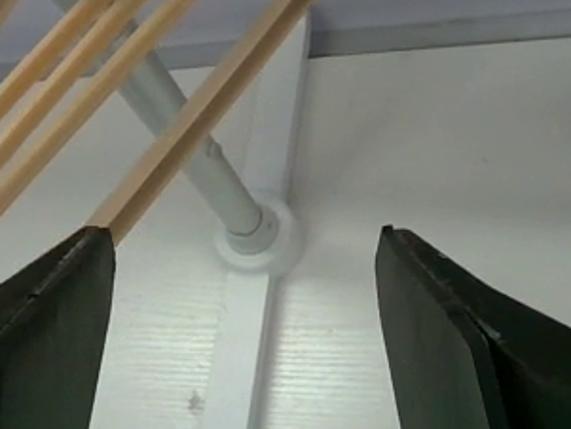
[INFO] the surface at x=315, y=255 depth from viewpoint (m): 0.505
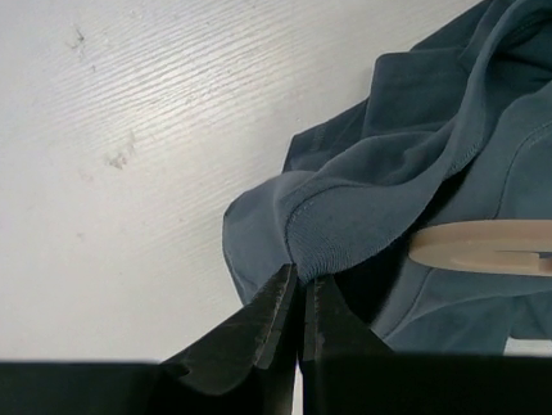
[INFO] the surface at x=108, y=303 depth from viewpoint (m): 0.387
